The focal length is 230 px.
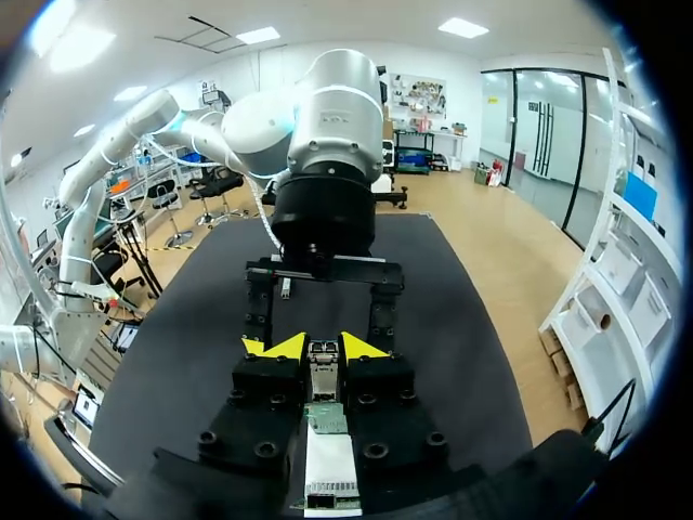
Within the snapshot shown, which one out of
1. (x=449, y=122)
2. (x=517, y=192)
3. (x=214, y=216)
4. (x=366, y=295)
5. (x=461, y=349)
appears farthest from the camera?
(x=449, y=122)

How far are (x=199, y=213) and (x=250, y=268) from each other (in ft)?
10.640

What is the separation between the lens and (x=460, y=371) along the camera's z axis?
0.845ft

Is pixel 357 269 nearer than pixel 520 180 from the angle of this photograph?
Yes

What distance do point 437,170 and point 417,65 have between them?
199.3cm

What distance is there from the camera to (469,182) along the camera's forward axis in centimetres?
311.9

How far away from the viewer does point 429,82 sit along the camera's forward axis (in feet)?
9.522

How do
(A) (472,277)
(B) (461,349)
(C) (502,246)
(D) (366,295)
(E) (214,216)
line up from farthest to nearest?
(E) (214,216), (C) (502,246), (A) (472,277), (D) (366,295), (B) (461,349)

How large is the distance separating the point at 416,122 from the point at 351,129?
4103 mm

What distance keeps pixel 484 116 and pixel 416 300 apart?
4727 mm

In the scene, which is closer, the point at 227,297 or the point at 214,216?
the point at 227,297

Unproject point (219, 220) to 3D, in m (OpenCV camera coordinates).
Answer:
(-1.374, -0.394, 2.527)

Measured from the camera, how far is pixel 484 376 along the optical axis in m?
0.240

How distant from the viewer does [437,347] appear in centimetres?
29.8

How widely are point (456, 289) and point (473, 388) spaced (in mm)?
203

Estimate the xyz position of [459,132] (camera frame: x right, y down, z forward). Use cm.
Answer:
(232.4, -219.7, 329.1)

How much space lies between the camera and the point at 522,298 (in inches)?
47.04

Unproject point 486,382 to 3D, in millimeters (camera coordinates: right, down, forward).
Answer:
(219, 185, 231)

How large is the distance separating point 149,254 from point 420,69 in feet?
16.090

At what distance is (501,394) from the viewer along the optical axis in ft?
0.679

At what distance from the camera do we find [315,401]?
122mm

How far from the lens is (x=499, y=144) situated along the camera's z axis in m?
2.972

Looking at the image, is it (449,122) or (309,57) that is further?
(449,122)
